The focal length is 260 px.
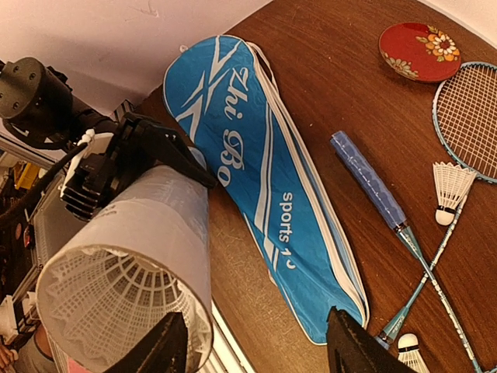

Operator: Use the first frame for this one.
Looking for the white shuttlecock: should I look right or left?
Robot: Right
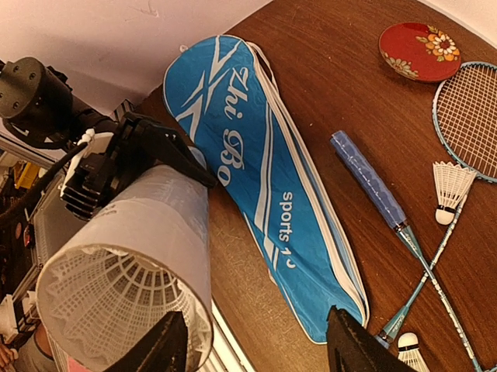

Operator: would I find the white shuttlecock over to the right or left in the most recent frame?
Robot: Right
